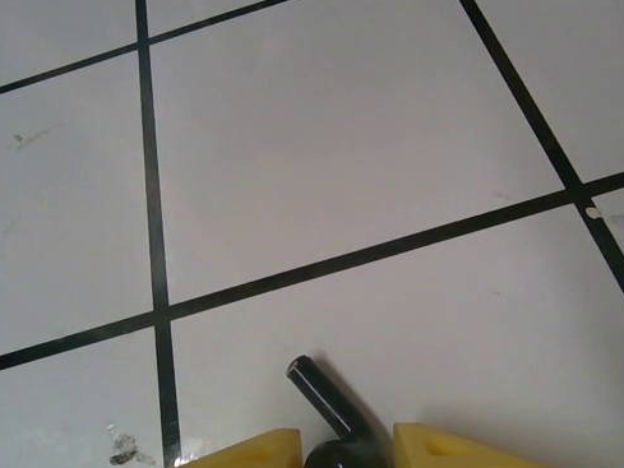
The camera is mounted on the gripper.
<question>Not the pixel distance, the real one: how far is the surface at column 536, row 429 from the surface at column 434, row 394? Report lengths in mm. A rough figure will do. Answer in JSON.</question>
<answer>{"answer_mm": 20}</answer>
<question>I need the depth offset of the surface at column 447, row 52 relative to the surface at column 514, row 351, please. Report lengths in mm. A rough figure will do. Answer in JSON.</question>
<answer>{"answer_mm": 44}</answer>
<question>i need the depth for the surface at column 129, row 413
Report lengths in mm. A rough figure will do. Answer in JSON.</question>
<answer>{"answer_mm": 109}</answer>
